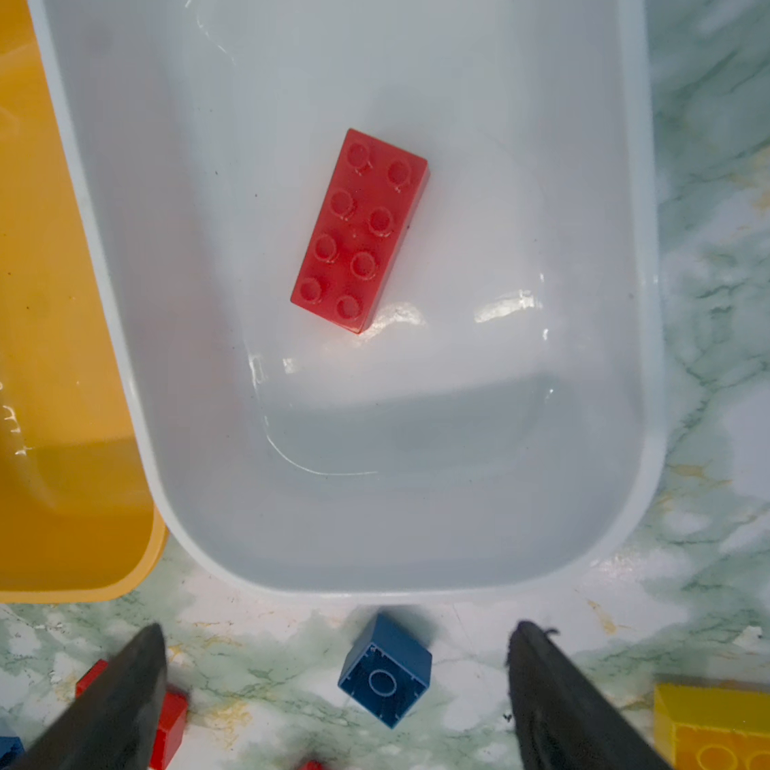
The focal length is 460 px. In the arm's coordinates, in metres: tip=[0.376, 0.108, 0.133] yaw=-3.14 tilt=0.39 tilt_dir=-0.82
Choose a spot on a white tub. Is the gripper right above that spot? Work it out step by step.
White tub: pixel (437, 455)
Going straight down, the gripper lands at: (398, 459)
Gap right in the picture ≈ 0.017 m
Gap up in the picture ≈ 0.004 m
Picture right, in the arm's axes = (cos(yaw), sin(yaw)) = (cos(-3.14), sin(-3.14)) = (-1.000, -0.002)
Picture up, in the arm's axes = (-sin(yaw), cos(yaw)) = (0.002, -1.000)
Move = gap right × picture right + gap up × picture up = 0.017 × (-1.000, -0.002) + 0.004 × (0.002, -1.000) = (-0.017, -0.004) m
Target = tip + move = (0.376, 0.108) + (-0.017, -0.004) = (0.359, 0.104) m
Distance to move = √((-0.017)² + (-0.004)²) = 0.017 m
Lined up (within 0.02 m)? 0.017 < 0.02, so yes
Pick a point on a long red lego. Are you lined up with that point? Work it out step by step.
Long red lego: pixel (378, 180)
Going straight down, the gripper lands at: (398, 459)
Gap right in the picture ≈ -0.008 m
Gap up in the picture ≈ 0.107 m
Picture right, in the arm's axes = (cos(yaw), sin(yaw)) = (cos(-3.14), sin(-3.14)) = (-1.000, -0.002)
Picture up, in the arm's axes = (-sin(yaw), cos(yaw)) = (0.002, -1.000)
Move = gap right × picture right + gap up × picture up = -0.008 × (-1.000, -0.002) + 0.107 × (0.002, -1.000) = (0.008, -0.107) m
Target = tip + move = (0.376, 0.108) + (0.008, -0.107) = (0.384, 0.001) m
Distance to move = √(0.008² + (-0.107)²) = 0.107 m
Lined up (within 0.02 m)? 0.107 ≥ 0.02, so no
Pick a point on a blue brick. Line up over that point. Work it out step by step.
Blue brick: pixel (387, 664)
Going straight down, the gripper lands at: (398, 459)
Gap right in the picture ≈ -0.001 m
Gap up in the picture ≈ -0.089 m
Picture right, in the arm's axes = (cos(yaw), sin(yaw)) = (cos(-3.14), sin(-3.14)) = (-1.000, -0.002)
Picture up, in the arm's axes = (-sin(yaw), cos(yaw)) = (0.002, -1.000)
Move = gap right × picture right + gap up × picture up = -0.001 × (-1.000, -0.002) + (-0.089) × (0.002, -1.000) = (0.001, 0.089) m
Target = tip + move = (0.376, 0.108) + (0.001, 0.089) = (0.377, 0.197) m
Distance to move = √(0.001² + 0.089²) = 0.089 m
Already lined up (within 0.02 m)? 0.089 ≥ 0.02, so no
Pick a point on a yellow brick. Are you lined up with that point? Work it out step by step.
Yellow brick: pixel (741, 741)
Going straight down, the gripper lands at: (398, 459)
Gap right in the picture ≈ 0.135 m
Gap up in the picture ≈ -0.089 m
Picture right, in the arm's axes = (cos(yaw), sin(yaw)) = (cos(-3.14), sin(-3.14)) = (-1.000, -0.002)
Picture up, in the arm's axes = (-sin(yaw), cos(yaw)) = (0.002, -1.000)
Move = gap right × picture right + gap up × picture up = 0.135 × (-1.000, -0.002) + (-0.089) × (0.002, -1.000) = (-0.135, 0.089) m
Target = tip + move = (0.376, 0.108) + (-0.135, 0.089) = (0.241, 0.197) m
Distance to move = √((-0.135)² + 0.089²) = 0.162 m
Lined up (within 0.02 m)? 0.162 ≥ 0.02, so no
